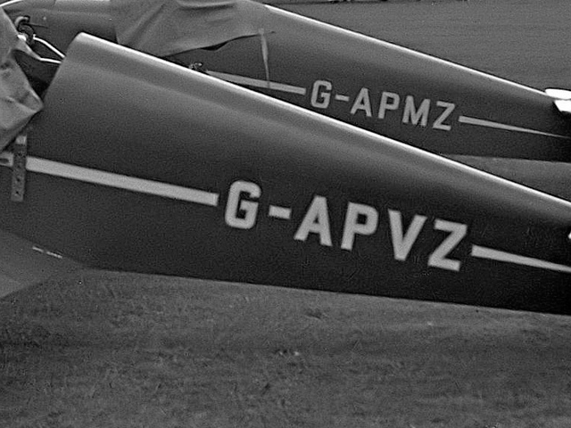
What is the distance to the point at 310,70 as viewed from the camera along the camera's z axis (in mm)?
8754

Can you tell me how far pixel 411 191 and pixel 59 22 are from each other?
15.0 ft

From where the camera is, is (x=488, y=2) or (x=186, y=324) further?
(x=488, y=2)

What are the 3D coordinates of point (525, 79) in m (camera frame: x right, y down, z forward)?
(3.62, -2.05, 16.80)

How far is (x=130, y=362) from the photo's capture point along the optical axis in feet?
17.3

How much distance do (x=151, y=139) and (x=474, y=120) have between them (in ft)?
13.9

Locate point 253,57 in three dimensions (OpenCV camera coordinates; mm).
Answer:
(-256, -1263, 8693)

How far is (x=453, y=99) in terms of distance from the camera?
887 centimetres

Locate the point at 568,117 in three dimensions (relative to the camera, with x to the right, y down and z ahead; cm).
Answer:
(229, -79, 904)

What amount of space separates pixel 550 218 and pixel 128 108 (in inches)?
81.0

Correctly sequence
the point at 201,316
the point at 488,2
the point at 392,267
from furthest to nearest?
the point at 488,2 → the point at 201,316 → the point at 392,267

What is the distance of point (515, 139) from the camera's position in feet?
29.5

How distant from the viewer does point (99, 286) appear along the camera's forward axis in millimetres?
6602

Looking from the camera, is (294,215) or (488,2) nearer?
(294,215)

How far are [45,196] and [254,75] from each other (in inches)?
140

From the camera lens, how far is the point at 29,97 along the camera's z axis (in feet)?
17.7

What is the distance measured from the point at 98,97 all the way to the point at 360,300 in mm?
1941

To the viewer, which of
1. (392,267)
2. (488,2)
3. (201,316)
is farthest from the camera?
(488,2)

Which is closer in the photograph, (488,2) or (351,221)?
(351,221)

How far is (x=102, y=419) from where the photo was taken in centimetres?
453

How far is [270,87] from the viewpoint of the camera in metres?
8.73

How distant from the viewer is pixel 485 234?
5007 millimetres

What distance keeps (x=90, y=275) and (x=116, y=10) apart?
251 centimetres
